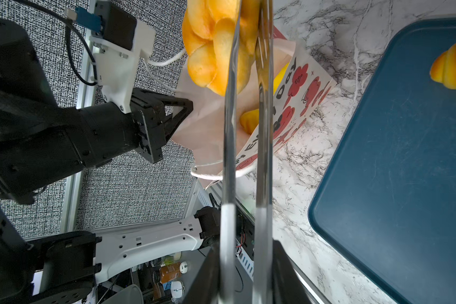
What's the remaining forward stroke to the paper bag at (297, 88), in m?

It's 0.195m.

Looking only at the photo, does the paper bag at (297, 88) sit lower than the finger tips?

No.

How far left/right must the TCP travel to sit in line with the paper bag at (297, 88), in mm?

70mm right, more or less.

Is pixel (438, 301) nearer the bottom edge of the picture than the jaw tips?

Yes.

